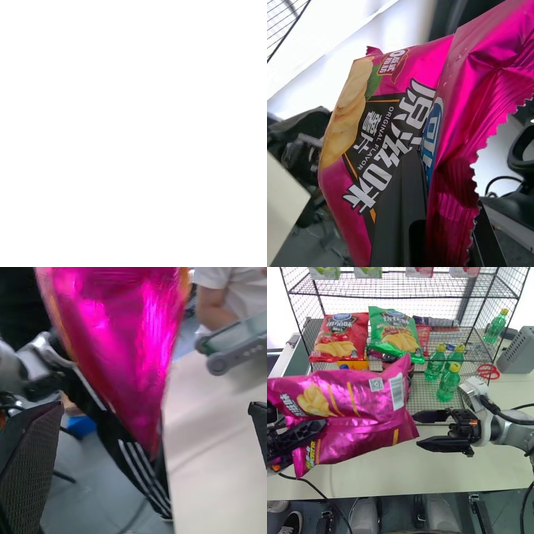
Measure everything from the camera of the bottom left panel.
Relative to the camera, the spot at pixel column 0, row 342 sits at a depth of 312mm.
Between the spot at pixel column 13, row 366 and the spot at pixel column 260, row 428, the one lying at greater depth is the spot at pixel column 13, row 366.
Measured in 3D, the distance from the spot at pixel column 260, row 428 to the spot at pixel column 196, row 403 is 397mm.
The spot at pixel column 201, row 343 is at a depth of 507mm.
